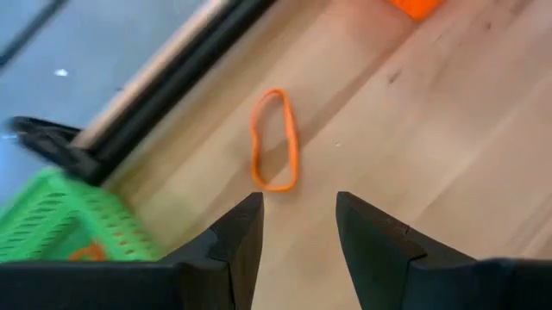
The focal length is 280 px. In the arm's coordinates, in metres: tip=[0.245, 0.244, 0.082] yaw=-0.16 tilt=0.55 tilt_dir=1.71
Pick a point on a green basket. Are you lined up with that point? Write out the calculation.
Green basket: at (47, 226)
Where the gripper would land: (315, 205)
Gap right in the image ≈ -0.183 m
Gap up in the image ≈ -0.014 m
Image right, in the arm's axes = (cos(yaw), sin(yaw)) = (cos(-0.16), sin(-0.16)) = (0.987, -0.159)
Image up, in the arm's axes = (-sin(yaw), cos(yaw)) = (0.159, 0.987)
Move = gap right × image right + gap up × image up = -0.183 × (0.987, -0.159) + (-0.014) × (0.159, 0.987) = (-0.183, 0.015) m
Target = tip + move = (0.245, 0.244) + (-0.183, 0.015) = (0.062, 0.259) m
Length of the move = √((-0.183)² + 0.015²) = 0.184 m
Lined up (within 0.02 m)? 0.184 ≥ 0.02, so no
